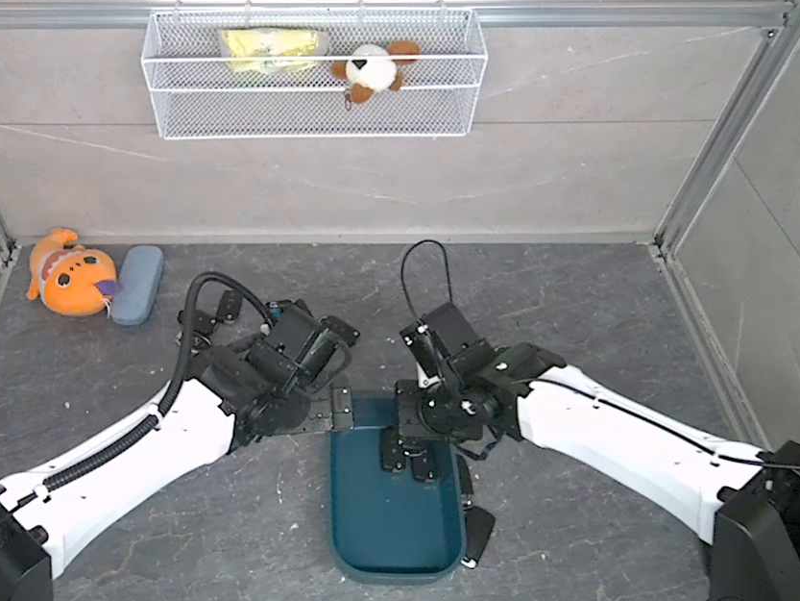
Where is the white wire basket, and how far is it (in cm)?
(361, 72), 87.3 cm
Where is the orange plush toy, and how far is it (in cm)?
(69, 277), 107.0 cm
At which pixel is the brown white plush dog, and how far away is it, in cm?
(368, 70), 87.2 cm
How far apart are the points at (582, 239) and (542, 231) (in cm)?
7.1
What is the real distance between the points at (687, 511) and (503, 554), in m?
0.419
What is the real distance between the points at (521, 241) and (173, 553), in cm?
78.1
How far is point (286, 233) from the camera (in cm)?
126.2
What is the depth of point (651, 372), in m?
1.067
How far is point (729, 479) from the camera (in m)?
0.479
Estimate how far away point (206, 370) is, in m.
0.592
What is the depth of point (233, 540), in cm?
89.4
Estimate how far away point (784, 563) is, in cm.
44.8
